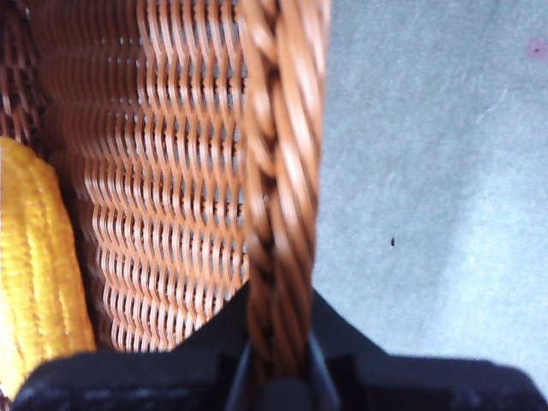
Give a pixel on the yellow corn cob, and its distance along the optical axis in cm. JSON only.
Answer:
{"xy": [38, 266], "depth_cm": 17.3}

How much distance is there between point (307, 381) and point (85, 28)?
0.586ft

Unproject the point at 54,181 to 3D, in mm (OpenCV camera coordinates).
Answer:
(-112, -11, 192)

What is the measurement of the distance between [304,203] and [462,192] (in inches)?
7.50

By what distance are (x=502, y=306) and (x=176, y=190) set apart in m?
0.21

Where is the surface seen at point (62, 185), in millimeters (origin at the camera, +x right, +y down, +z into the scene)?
(-113, -10, 200)

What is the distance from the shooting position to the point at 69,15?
0.588 feet

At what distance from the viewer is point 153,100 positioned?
0.17 m

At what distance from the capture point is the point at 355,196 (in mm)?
253

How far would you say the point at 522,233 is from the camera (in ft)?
0.76

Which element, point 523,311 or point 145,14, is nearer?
point 145,14

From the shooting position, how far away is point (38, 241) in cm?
17.6

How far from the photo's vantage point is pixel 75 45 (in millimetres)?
183

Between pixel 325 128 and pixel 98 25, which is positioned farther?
pixel 325 128

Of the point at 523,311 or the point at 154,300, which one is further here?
the point at 523,311

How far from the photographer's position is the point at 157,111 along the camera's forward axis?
166 millimetres

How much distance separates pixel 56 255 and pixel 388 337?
208 mm

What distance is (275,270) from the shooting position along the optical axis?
0.08m
